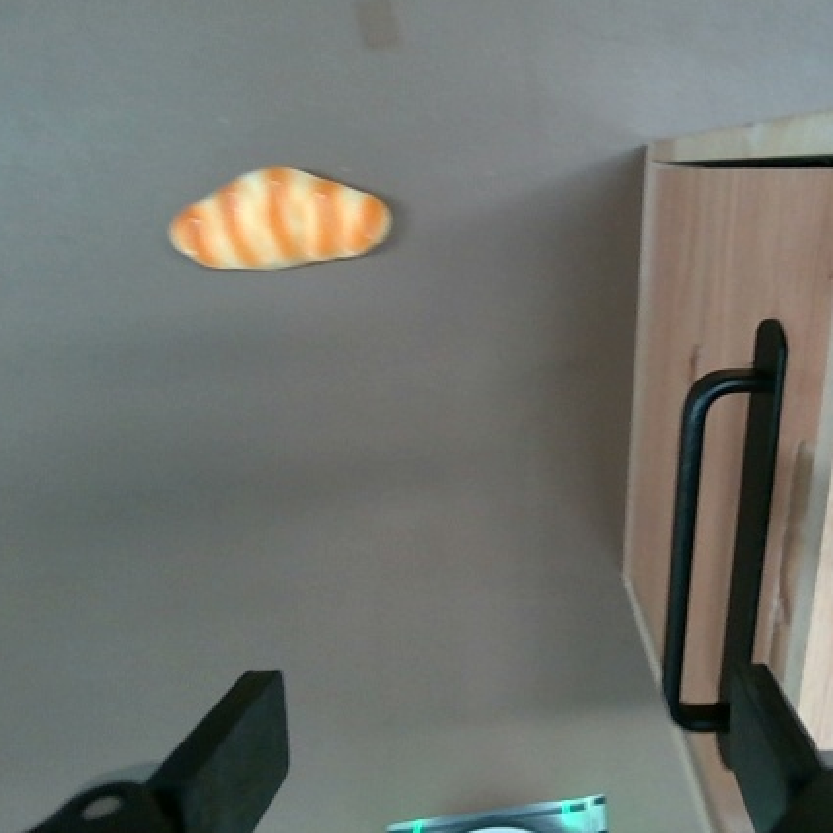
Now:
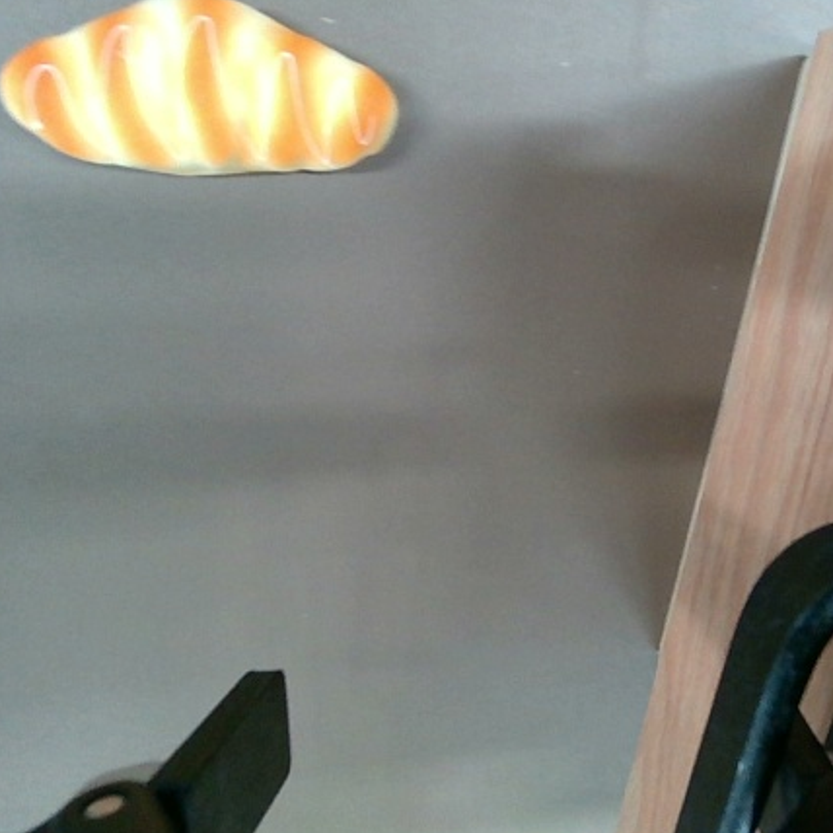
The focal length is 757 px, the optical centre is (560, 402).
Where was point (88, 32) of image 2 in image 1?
[213, 197]
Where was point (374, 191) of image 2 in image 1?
[382, 266]
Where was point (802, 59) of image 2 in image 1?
[645, 149]
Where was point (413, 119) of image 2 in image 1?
[400, 220]
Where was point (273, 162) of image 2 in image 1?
[319, 256]
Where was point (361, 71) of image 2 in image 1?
[364, 196]
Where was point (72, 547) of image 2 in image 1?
[218, 511]
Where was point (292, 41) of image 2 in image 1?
[323, 186]
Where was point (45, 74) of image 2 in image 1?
[192, 223]
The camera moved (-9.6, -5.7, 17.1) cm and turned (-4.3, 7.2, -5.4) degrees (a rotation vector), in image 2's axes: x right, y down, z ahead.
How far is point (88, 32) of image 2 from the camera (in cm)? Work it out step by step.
Match in image 1: (213, 197)
Lens distortion: small
Without the rotation = (213, 197) rotated by (4.3, -7.2, 5.4) degrees = (105, 78)
Disparity in y = 78 - 32 = 46 px
Pixels from centre = 78 - 402 = -324 px
Depth = (focal length * move down - pixels from centre * move ahead) / disparity = (757 * (-5.7) - (-324) * 17.1) / 46 = (-4314.9 - (-5540.4)) / 46 = 1225.5 / 46 = 26.6 cm
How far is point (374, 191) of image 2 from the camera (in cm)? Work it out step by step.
Match in image 1: (382, 266)
Lens distortion: small
Without the rotation = (382, 266) rotated by (4.3, -7.2, 5.4) degrees = (291, 178)
Disparity in x = 291 - 374 = -83 px
Pixels from centre = 291 - 560 = -269 px
Depth = (focal length * move right - pixels from centre * move ahead) / disparity = (757 * (-9.6) - (-269) * 17.1) / (-83) = (-7267.2 - (-4599.9)) / (-83) = -2667.3 / (-83) = 32.1 cm
